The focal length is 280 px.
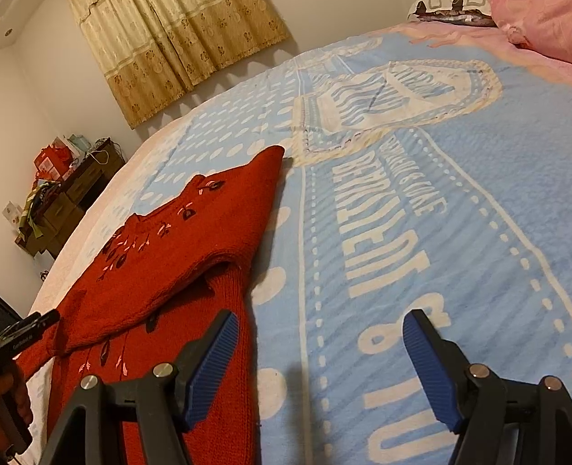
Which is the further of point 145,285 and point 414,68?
point 414,68

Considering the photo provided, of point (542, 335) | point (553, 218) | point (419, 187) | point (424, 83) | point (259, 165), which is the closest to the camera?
point (542, 335)

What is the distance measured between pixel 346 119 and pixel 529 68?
1.028 feet

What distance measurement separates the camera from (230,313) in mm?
108

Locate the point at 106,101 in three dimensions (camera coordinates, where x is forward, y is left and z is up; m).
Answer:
(1.983, 1.712, 1.202)

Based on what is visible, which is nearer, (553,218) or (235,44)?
(553,218)

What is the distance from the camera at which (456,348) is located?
72 mm

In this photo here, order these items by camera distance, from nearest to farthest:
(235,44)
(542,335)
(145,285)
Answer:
(542,335) < (145,285) < (235,44)

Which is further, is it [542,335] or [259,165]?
[259,165]

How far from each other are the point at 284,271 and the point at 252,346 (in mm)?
55

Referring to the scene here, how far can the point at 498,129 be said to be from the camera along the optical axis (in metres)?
0.174

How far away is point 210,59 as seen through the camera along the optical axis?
1.811 meters

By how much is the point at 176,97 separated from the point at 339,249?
7.701 feet

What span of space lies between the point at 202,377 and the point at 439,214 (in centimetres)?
14.3

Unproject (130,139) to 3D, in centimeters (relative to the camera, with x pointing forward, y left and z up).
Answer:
(226.2, 151.2, 87.7)

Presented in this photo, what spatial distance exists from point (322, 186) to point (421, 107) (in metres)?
0.163

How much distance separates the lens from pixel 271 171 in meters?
0.277

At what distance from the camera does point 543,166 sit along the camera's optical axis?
0.385ft

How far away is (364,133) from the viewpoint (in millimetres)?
280

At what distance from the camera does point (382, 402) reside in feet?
0.296

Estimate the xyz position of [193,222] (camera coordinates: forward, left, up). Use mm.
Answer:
(302, 105, 11)

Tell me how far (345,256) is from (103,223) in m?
0.670

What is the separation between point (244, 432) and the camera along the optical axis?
11.2 cm
